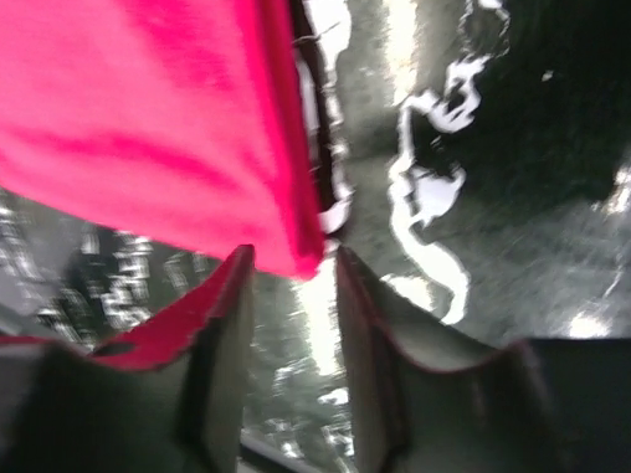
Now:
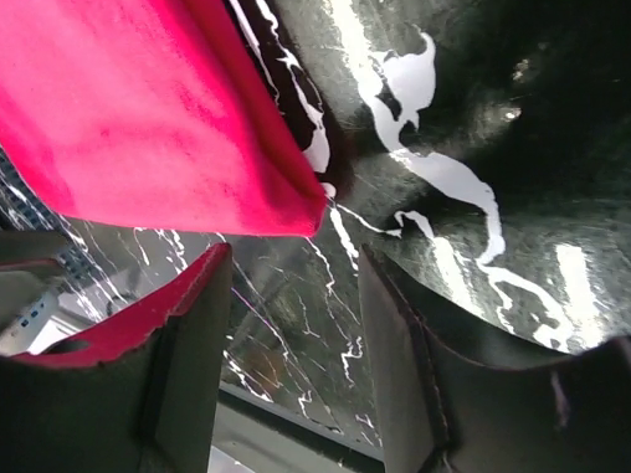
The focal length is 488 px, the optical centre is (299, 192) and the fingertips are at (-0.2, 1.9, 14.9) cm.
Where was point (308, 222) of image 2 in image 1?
[312, 269]
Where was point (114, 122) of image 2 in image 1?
[140, 141]
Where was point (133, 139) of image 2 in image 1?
[157, 161]
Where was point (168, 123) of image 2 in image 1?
[209, 163]
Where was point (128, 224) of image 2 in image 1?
[109, 224]
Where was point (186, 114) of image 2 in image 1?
[237, 167]
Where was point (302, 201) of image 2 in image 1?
[313, 253]
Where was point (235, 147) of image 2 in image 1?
[277, 204]
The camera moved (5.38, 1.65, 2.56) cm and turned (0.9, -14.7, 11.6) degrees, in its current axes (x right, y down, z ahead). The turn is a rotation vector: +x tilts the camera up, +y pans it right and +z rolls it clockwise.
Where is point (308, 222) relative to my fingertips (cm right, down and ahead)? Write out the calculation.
Match in image 1: (312, 269)
Lens distortion: small
With the camera's turn undone = (312, 269) rotated by (-0.9, 14.7, -11.6) degrees = (457, 263)
Parallax in x = 457 - 308 = 149 px
Pixels from centre = 457 - 299 = 158 px
Depth = (focal length · move right - pixels from centre · move ahead) / parallax = (488 · 5.38 - 158 · 2.56) / 149 = (2625.44 - 404.48) / 149 = 2220.96 / 149 = 14.9 cm
Right of the camera = (x - centre x) · depth / focal length = (308 - 299) · 14.9 / 488 = 0.3 cm
Down from the camera = (y - centre y) · depth / focal length = (222 - 192) · 14.9 / 488 = 0.9 cm
From the fingertips = (right, down, depth) - fingertips = (0.3, 0.9, 14.9) - (-0.2, 1.9, 14.9) = (0.5, -1.0, 0.0) cm
Is that point where the fingertips would close? maybe
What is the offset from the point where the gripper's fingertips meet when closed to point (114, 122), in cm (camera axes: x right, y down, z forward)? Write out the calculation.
Match in image 1: (140, 141)
Lens distortion: small
With the camera's turn undone = (140, 141) rotated by (-0.9, 14.7, -11.6) degrees = (264, 170)
Parallax in x = 264 - 114 = 150 px
Pixels from centre = 264 - 299 = -35 px
Depth = (focal length · move right - pixels from centre · move ahead) / parallax = (488 · 5.38 - (-35) · 2.56) / 150 = (2625.44 - (-89.6)) / 150 = 2715.04 / 150 = 18.1 cm
Right of the camera = (x - centre x) · depth / focal length = (114 - 299) · 18.1 / 488 = -6.9 cm
Down from the camera = (y - centre y) · depth / focal length = (122 - 192) · 18.1 / 488 = -2.6 cm
From the fingertips = (right, down, depth) - fingertips = (-6.9, -2.6, 18.1) - (-0.2, 1.9, 14.9) = (-6.7, -4.5, 3.2) cm
Is that point where the fingertips would close? no
